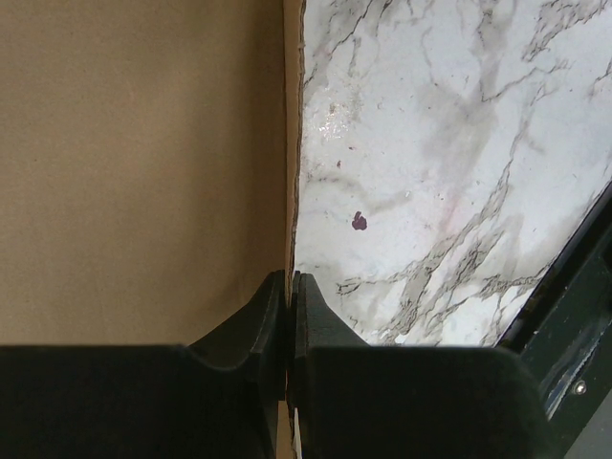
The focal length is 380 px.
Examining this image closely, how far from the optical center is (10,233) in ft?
0.422

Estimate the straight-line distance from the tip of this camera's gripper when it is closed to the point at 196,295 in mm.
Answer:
43

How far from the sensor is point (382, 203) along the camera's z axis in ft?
0.600

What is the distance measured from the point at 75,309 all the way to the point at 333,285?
11.0 centimetres

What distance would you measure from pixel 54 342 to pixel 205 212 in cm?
7.6

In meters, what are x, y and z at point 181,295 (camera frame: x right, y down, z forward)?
(-0.054, 0.025, 0.157)

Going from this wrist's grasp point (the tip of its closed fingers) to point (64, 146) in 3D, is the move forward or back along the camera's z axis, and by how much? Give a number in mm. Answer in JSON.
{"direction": "back", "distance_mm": 21}

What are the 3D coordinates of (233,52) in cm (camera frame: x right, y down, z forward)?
(-2.8, -6.8, 13.9)

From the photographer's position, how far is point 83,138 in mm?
129

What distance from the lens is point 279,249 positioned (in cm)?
16.8

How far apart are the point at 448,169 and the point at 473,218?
0.114 feet

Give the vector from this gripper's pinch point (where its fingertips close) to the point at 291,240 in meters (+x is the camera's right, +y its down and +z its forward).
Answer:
(-0.001, -0.016, 0.014)

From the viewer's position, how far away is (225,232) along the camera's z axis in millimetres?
157

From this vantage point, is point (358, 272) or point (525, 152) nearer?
point (358, 272)

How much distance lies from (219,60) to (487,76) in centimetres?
13.2

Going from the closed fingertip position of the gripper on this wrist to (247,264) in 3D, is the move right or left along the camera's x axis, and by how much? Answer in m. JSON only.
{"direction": "left", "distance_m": 0.020}

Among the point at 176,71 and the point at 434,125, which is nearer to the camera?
the point at 176,71

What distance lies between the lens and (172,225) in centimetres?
14.8

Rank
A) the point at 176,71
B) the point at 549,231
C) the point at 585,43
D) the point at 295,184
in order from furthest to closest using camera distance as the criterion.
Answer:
1. the point at 549,231
2. the point at 585,43
3. the point at 295,184
4. the point at 176,71

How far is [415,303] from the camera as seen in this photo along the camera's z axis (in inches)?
8.20

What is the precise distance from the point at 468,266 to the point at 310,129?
4.88 inches

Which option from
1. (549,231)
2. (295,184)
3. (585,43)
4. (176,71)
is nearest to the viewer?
(176,71)

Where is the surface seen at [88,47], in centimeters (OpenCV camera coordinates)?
(-7.3, -6.2, 12.3)

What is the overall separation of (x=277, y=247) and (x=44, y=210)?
0.088m

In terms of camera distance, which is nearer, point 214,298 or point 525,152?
point 214,298

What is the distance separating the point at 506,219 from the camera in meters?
0.217

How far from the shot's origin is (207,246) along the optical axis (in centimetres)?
15.5
